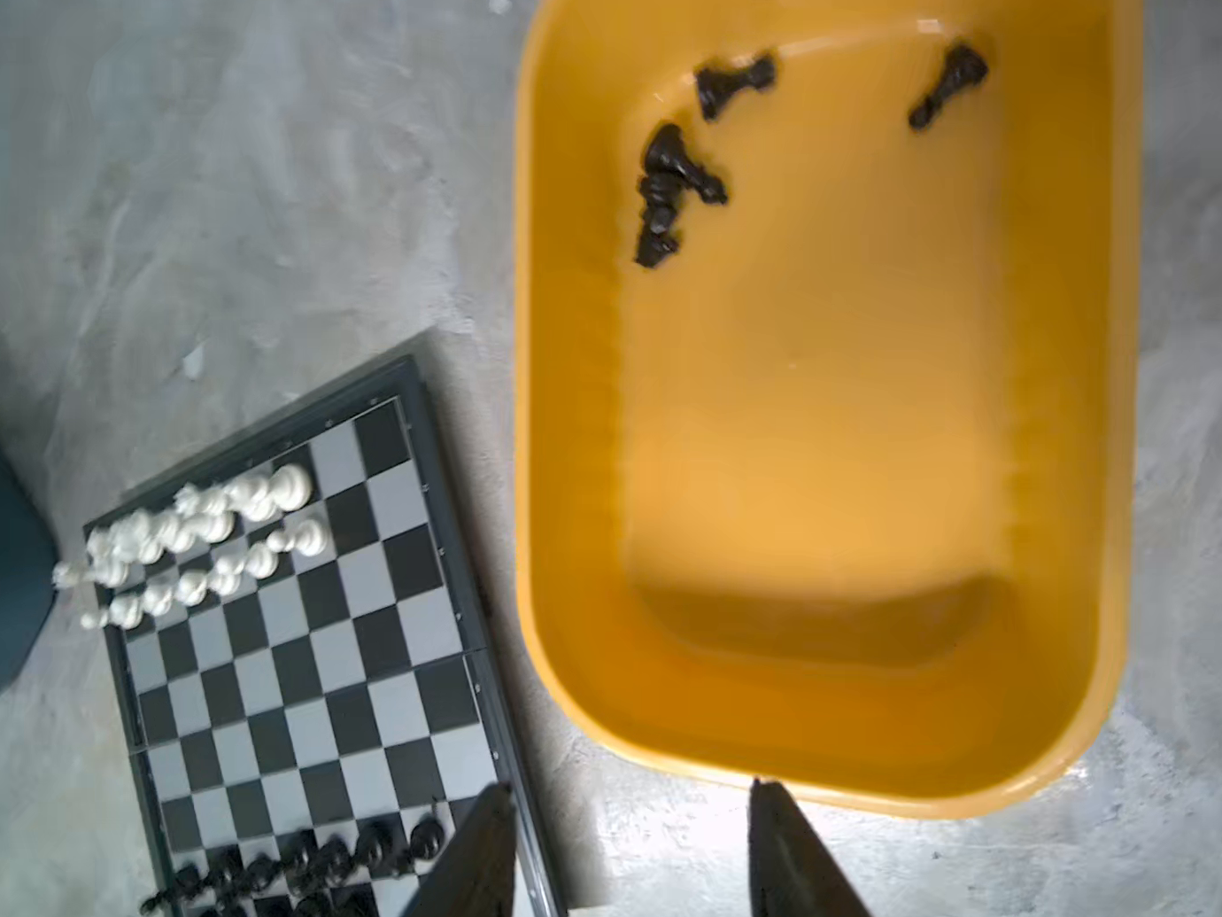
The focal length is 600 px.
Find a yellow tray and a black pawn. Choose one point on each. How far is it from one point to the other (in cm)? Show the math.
Yellow tray: pixel (826, 418), depth: about 22.1 cm
Black pawn: pixel (720, 86), depth: about 22.3 cm
Offset in the image plane: about 12.3 cm
Depth offset = 22.3 - 22.1 = 0.2 cm
Straight-line distance = sqrt(offset in the image plane^2 + depth offset^2) = sqrt(12.3^2 + 0.2^2) = 12.3 cm
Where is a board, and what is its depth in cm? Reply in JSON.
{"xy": [313, 702], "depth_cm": 28.6}
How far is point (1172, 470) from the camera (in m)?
0.19
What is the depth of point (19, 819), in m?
0.41
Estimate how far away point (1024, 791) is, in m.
0.15
